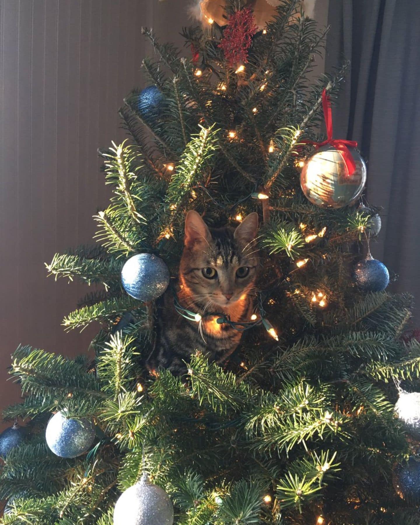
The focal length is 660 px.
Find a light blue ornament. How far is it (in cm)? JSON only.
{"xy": [145, 276], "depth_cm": 83.2}
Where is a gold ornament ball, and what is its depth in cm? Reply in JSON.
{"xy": [332, 178], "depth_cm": 82.9}
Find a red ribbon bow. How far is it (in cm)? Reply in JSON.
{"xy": [335, 142], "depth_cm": 84.9}
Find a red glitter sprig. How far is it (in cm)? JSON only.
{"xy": [238, 36], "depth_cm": 94.1}
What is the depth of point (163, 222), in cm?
86.8
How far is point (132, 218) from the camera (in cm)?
84.0
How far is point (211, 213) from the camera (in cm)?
100.4
